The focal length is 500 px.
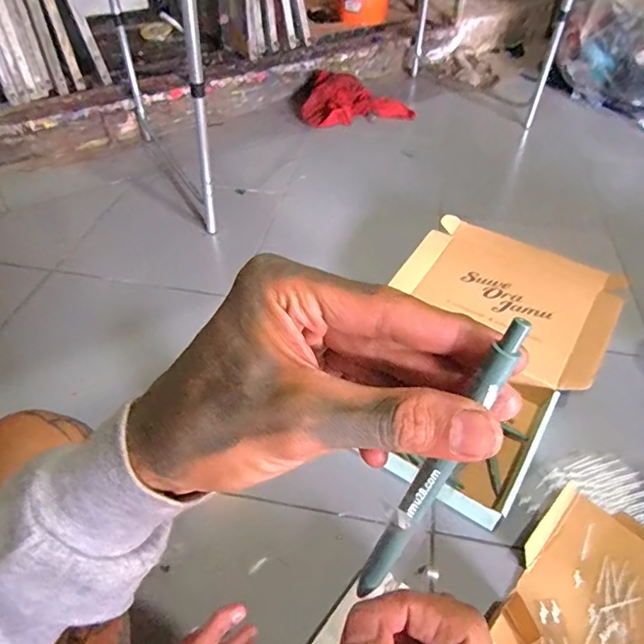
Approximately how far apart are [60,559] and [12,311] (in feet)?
3.21

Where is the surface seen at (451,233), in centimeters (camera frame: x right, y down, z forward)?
(26.6, -18.2, 102.0)

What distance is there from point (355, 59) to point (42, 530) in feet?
5.75

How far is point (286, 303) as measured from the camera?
0.18m

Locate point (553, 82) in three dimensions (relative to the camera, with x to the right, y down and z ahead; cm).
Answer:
(77.7, -80.5, 167.3)

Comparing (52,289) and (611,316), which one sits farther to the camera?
(52,289)

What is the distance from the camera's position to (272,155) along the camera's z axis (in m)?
1.35

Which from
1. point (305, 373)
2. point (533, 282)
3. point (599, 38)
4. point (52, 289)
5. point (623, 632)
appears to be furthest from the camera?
point (599, 38)

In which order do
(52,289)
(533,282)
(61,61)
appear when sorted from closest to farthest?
(533,282), (52,289), (61,61)

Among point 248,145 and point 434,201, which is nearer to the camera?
point 248,145

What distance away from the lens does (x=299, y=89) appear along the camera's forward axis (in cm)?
163.0

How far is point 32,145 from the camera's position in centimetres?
130.4

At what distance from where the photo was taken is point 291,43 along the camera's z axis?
5.131ft

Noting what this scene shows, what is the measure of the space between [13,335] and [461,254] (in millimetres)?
901

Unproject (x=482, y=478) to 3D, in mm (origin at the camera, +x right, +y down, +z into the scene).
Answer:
(238, 232, 739)

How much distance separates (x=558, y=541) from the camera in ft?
2.19

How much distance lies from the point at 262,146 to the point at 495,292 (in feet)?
2.62

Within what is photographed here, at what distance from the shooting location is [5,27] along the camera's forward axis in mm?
1216

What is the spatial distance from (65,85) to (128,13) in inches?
23.47

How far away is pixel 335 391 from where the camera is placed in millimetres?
173

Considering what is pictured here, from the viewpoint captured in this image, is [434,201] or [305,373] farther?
[434,201]

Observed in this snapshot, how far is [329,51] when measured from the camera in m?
1.59

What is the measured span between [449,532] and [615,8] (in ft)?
5.11
